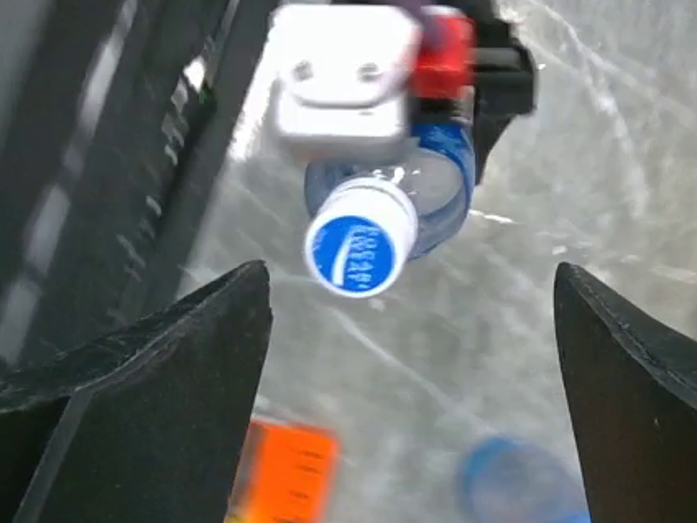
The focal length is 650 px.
Would sliding the bottle at 516,494 leftward in the image start closing the horizontal gap to the cap at 360,239? Answer: yes
If a divider were set up midway between the bottle at 516,494 and the cap at 360,239, which compartment would the bottle at 516,494 end up in, from the camera's view: right or left? Answer: right
If a loop walks image rows from top to bottom, which of the bottle at 516,494 or the cap at 360,239 does it hit last? Answer: the bottle
Trimming the image from the bottom edge upward, which of the bottle at 516,494 or the cap at 360,239 stays visible longer? Answer: the cap
A robot reported the cap at 360,239 as the more distant object compared with the bottle at 516,494. Was that report accurate? Answer: no
